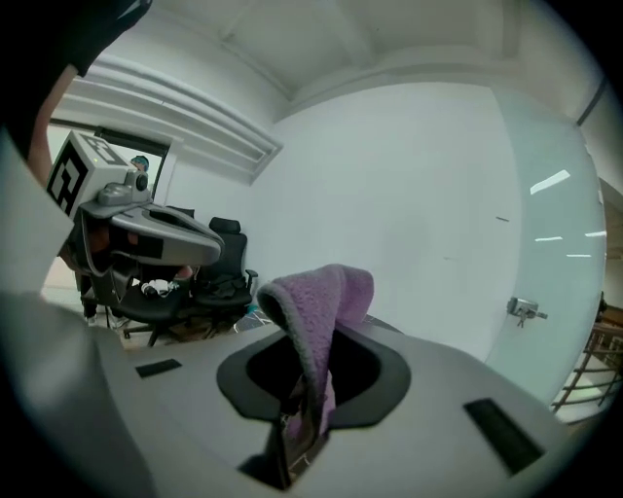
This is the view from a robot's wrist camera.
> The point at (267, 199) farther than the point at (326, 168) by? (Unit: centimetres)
41.7 centimeters
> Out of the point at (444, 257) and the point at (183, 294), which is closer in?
the point at (444, 257)
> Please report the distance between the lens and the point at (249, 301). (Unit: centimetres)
125.3 centimeters
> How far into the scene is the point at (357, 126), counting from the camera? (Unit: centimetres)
91.4 centimeters
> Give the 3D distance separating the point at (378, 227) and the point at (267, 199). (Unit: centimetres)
116.4 centimeters
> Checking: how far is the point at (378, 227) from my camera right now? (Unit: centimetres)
83.6 centimeters
